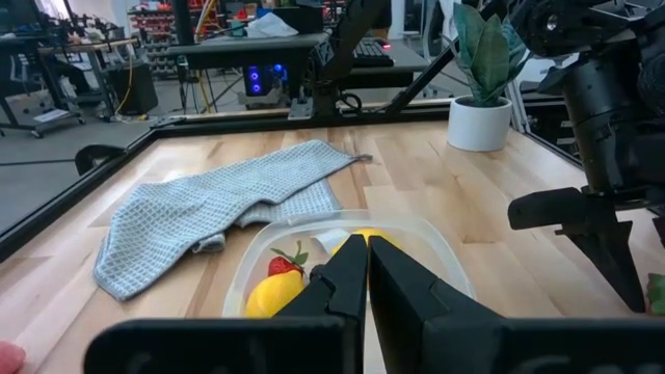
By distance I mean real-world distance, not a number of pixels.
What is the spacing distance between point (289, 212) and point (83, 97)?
420.2cm

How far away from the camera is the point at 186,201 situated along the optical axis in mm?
437

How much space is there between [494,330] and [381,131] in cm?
68.3

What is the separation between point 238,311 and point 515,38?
58.4 cm

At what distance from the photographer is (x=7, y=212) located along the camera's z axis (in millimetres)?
2011

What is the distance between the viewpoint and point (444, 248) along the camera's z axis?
1.111 feet

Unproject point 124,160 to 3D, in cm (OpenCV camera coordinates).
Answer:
(-37.9, -5.3, 59.9)

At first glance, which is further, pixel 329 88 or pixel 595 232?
pixel 329 88

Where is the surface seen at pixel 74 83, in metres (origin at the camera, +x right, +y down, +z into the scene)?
(-2.803, -1.143, 3.570)

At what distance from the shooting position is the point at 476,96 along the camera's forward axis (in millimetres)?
580

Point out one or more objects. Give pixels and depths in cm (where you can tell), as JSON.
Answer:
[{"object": "tupperware", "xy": [343, 234]}, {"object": "red berry", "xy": [283, 264], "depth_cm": 28.6}]

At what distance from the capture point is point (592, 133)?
0.258 m

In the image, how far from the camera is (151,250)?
1.169ft

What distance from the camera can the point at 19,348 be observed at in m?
0.248

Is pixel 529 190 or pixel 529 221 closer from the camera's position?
pixel 529 221

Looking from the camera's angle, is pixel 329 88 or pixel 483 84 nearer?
pixel 483 84

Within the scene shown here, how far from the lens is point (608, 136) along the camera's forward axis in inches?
9.81

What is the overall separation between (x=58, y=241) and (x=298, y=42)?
83.5cm
